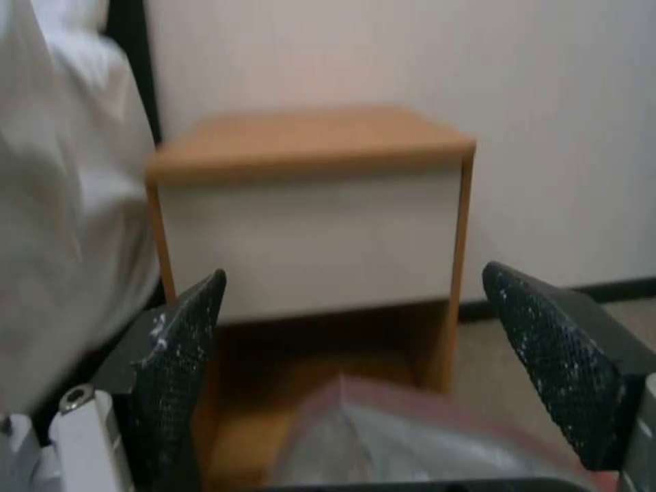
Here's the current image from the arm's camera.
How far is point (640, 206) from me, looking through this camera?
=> Roughly 0.879 meters.
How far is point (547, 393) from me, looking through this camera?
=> Roughly 0.093 meters.
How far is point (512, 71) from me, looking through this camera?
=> Roughly 0.715 meters.
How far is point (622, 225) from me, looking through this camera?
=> Roughly 0.891 meters.
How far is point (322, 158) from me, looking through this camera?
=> Roughly 0.377 meters.
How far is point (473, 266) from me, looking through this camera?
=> Roughly 0.863 meters.
